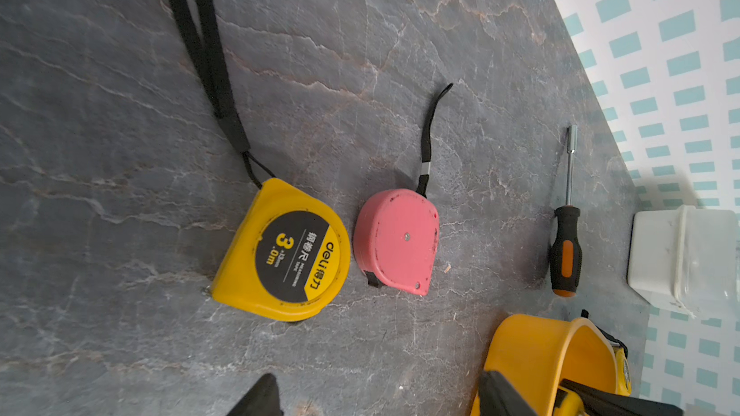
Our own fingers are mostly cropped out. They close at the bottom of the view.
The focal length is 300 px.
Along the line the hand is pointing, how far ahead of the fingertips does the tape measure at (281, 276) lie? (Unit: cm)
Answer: 4.6 centimetres
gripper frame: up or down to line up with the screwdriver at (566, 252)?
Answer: down
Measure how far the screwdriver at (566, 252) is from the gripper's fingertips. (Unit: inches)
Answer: 12.5 inches
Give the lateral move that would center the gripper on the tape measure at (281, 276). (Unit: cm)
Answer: 4.2 centimetres to the left
